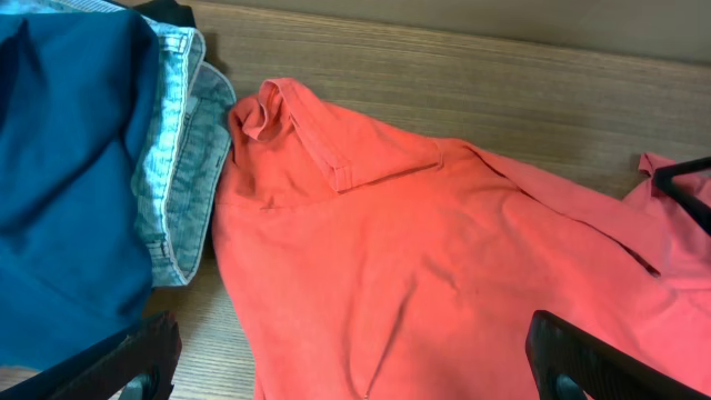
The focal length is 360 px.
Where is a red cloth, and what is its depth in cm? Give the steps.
Position in the image: (401, 240)
Edges: (213, 238), (666, 238)
Size in the image = 666 - 213 = 453 px
Actual size ≈ 41.3 cm
Depth = focal length * actual size / size in the image = 360 * 41.3 / 453 = 32.8 cm
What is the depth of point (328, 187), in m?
0.333
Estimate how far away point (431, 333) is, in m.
0.301
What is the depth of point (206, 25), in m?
0.376
